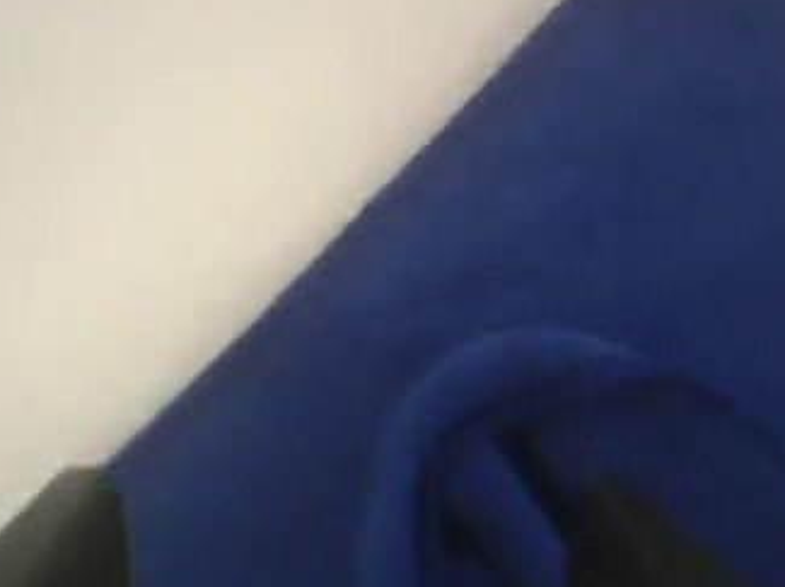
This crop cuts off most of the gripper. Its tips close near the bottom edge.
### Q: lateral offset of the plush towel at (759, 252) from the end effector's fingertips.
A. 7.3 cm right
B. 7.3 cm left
A

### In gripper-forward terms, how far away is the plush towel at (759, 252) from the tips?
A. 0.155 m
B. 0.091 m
B

